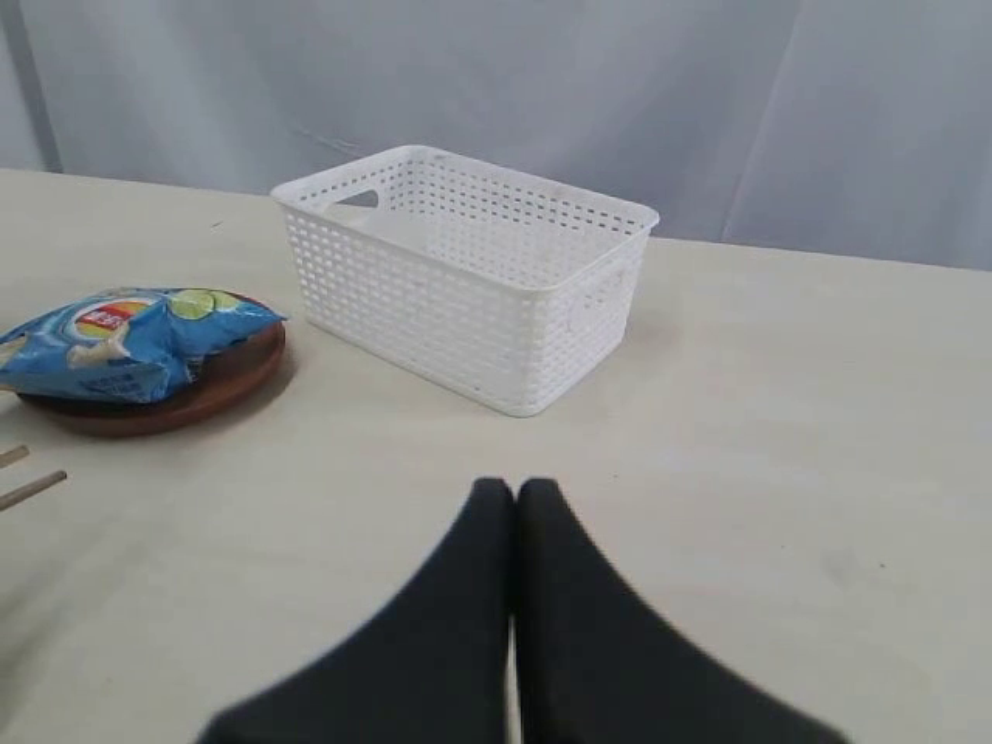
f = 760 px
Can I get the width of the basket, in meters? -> 0.229 m wide.
